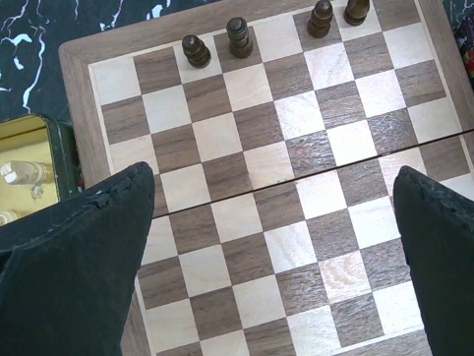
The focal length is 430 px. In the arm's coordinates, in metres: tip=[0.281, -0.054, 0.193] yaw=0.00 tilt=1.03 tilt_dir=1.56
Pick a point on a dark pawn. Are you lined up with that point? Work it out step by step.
Dark pawn: at (358, 6)
Going straight down, the gripper lands at: (273, 183)
Gap right in the image ~ 0.058 m
Gap up in the image ~ 0.120 m
Image right, in the arm's axes = (cos(yaw), sin(yaw)) = (cos(0.00), sin(0.00)) = (1.000, 0.000)
Image up, in the arm's axes = (-sin(yaw), cos(yaw)) = (0.000, 1.000)
Move = gap right * image right + gap up * image up = 0.058 * (1.000, 0.000) + 0.120 * (0.000, 1.000) = (0.058, 0.120) m
New position = tip + move = (0.281, -0.054) + (0.058, 0.120) = (0.339, 0.066) m
Length of the move = sqrt(0.058**2 + 0.120**2) = 0.133 m
Lined up (within 0.02 m)? 0.133 >= 0.02, so no
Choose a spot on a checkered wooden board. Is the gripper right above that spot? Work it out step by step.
Checkered wooden board: at (239, 125)
Going straight down, the gripper lands at: (273, 183)
Gap right in the image ~ -0.025 m
Gap up in the image ~ 0.042 m
Image right, in the arm's axes = (cos(yaw), sin(yaw)) = (cos(0.00), sin(0.00)) = (1.000, 0.000)
Image up, in the arm's axes = (-sin(yaw), cos(yaw)) = (0.000, 1.000)
Move = gap right * image right + gap up * image up = -0.025 * (1.000, 0.000) + 0.042 * (0.000, 1.000) = (-0.025, 0.042) m
New position = tip + move = (0.281, -0.054) + (-0.025, 0.042) = (0.256, -0.012) m
Length of the move = sqrt((-0.025)**2 + 0.042**2) = 0.049 m
Lined up (within 0.02 m)? 0.049 >= 0.02, so no
